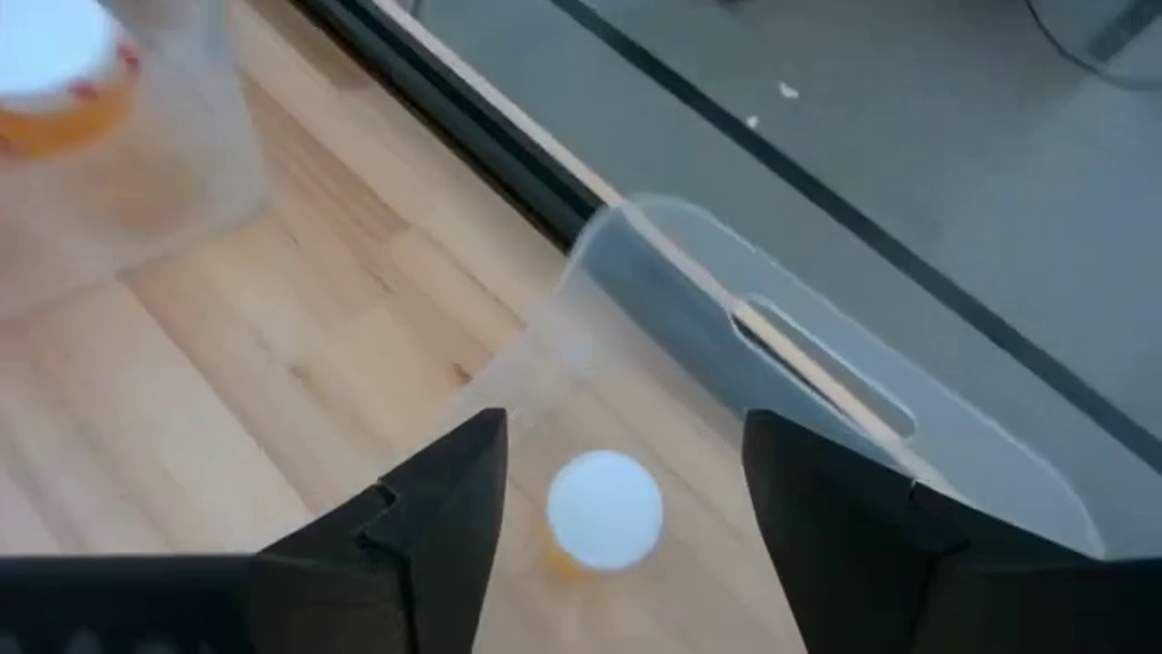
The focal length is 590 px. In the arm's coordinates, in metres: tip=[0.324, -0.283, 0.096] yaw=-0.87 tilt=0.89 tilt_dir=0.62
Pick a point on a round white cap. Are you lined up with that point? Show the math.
Round white cap: at (603, 505)
Going straight down, the gripper lands at: (616, 462)
Offset right in the picture ≈ -0.003 m
Offset up in the picture ≈ -0.009 m
Picture right, in the arm's axes = (cos(yaw), sin(yaw)) = (cos(-0.87), sin(-0.87)) = (0.645, -0.764)
Picture up, in the arm's axes = (-sin(yaw), cos(yaw)) = (0.764, 0.645)
Move = offset right × picture right + offset up × picture up = -0.003 × (0.645, -0.764) + (-0.009) × (0.764, 0.645) = (-0.009, -0.004) m
Target = tip + move = (0.324, -0.283) + (-0.009, -0.004) = (0.315, -0.287) m
Length of the move = √((-0.009)² + (-0.004)²) = 0.010 m
Lined up (within 0.02 m)? 0.010 < 0.02, so yes
